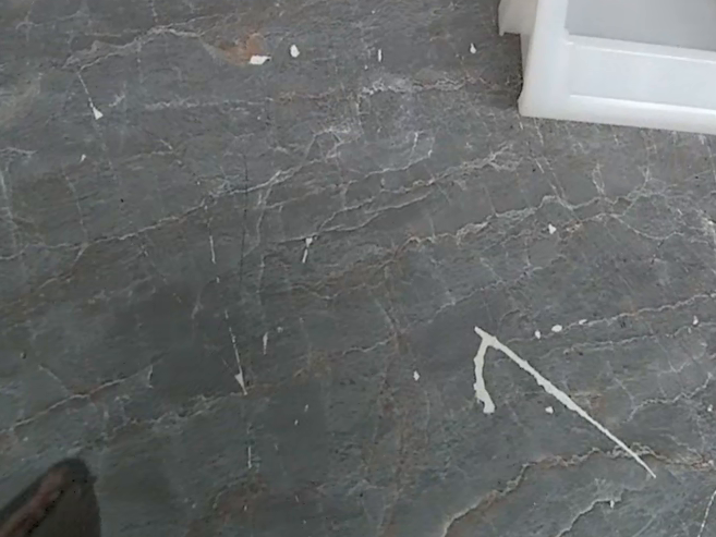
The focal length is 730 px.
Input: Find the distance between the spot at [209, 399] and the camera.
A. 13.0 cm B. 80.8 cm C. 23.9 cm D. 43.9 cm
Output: C. 23.9 cm
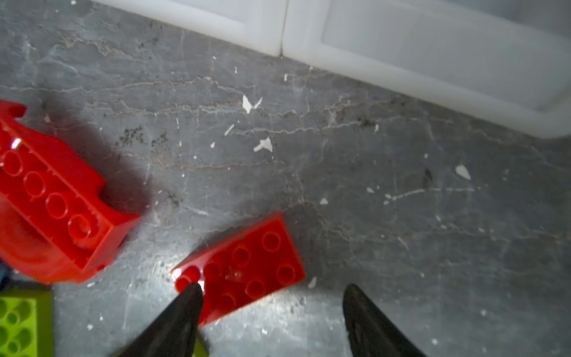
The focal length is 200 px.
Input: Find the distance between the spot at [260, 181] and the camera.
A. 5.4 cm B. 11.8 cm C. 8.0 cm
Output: B. 11.8 cm
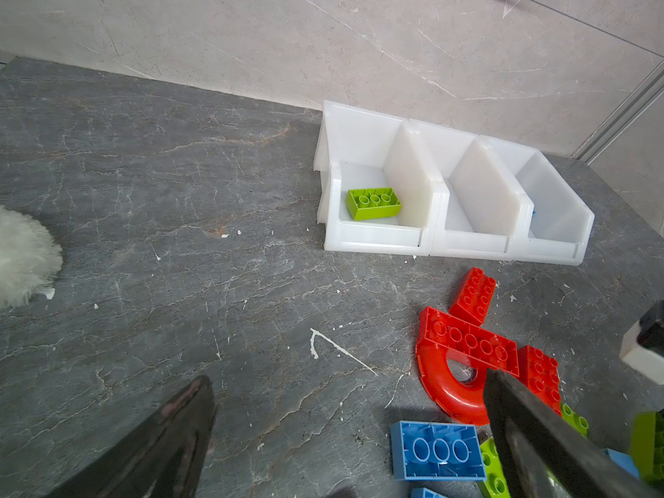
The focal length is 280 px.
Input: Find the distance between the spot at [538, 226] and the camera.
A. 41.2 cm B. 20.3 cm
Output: A. 41.2 cm
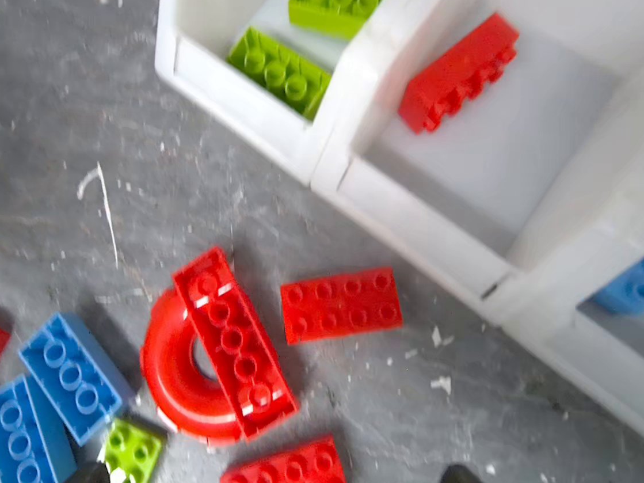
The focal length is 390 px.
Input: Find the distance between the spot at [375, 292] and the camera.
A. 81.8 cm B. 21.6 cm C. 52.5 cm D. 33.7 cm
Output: B. 21.6 cm
